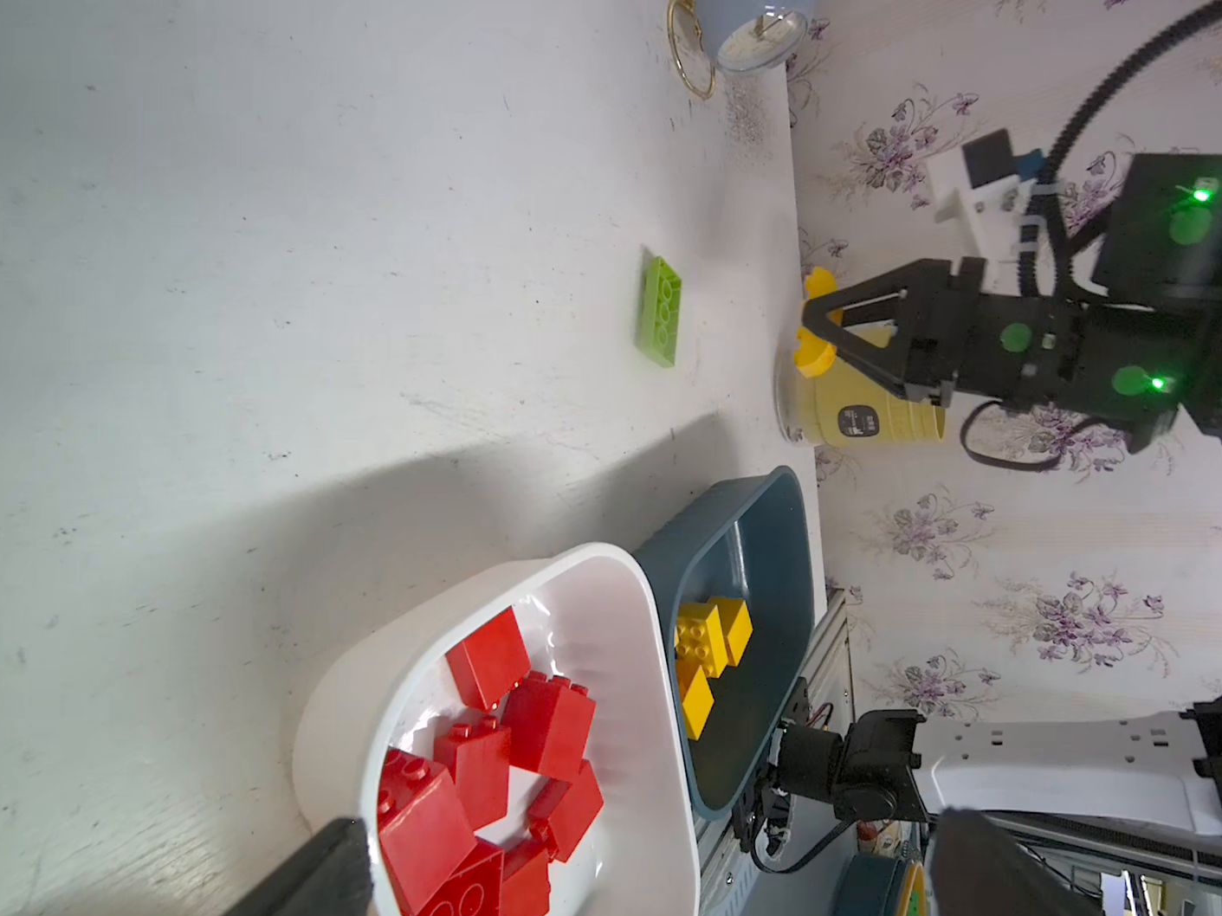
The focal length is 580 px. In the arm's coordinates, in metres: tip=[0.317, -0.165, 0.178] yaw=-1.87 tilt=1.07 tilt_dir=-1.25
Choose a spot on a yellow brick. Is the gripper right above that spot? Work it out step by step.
Yellow brick: pixel (730, 608)
Where the gripper would land: (211, 703)
Gap right in the picture: about 0.348 m
Gap up in the picture: about 0.006 m
Picture right, in the arm's axes = (cos(yaw), sin(yaw)) = (cos(-1.87), sin(-1.87)) = (-0.295, -0.956)
Picture up, in the arm's axes = (-sin(yaw), cos(yaw)) = (0.956, -0.295)
Move = gap right * picture right + gap up * picture up = 0.348 * (-0.295, -0.956) + 0.006 * (0.956, -0.295) = (-0.097, -0.334) m
Goal = tip + move = (0.317, -0.165) + (-0.097, -0.334) = (0.220, -0.499) m
Distance to move = sqrt((-0.097)^2 + (-0.334)^2) = 0.348 m
Lined up (within 0.02 m)? 0.348 >= 0.02, so no
